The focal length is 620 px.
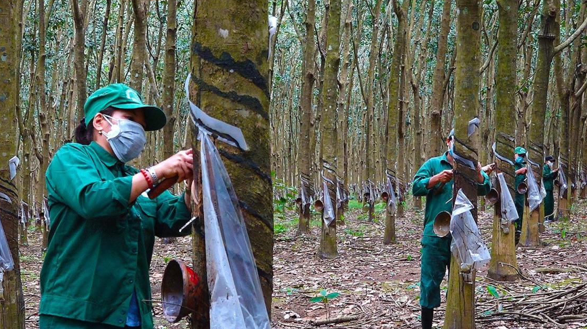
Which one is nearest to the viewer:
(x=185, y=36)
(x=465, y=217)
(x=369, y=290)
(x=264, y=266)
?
(x=264, y=266)

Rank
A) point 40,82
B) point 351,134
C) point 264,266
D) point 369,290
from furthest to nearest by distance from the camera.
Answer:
point 351,134 > point 40,82 > point 369,290 > point 264,266

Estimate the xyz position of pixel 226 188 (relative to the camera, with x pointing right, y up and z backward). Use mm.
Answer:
(-235, -84, -2199)

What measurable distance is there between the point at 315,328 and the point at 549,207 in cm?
988

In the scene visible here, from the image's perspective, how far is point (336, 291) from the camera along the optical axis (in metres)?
7.42

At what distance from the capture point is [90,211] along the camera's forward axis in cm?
229

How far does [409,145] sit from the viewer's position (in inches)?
1175

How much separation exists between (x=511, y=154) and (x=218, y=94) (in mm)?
5470

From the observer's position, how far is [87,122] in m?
2.72

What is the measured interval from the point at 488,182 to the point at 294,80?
78.4 ft

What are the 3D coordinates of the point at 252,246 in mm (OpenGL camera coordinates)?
(-149, -298, -2255)

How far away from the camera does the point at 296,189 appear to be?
14.7m

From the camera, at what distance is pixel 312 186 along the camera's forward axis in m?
13.9

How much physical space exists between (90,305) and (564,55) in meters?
21.7

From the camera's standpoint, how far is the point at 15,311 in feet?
16.5

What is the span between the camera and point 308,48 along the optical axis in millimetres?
11875

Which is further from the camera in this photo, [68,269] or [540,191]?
[540,191]

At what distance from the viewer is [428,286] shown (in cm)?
491

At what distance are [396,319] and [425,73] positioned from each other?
1922 centimetres

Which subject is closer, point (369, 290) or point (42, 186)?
point (369, 290)

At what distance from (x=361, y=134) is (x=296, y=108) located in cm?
407

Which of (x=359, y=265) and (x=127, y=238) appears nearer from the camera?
(x=127, y=238)

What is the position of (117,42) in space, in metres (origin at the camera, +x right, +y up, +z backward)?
(-3.67, 2.55, -13.11)
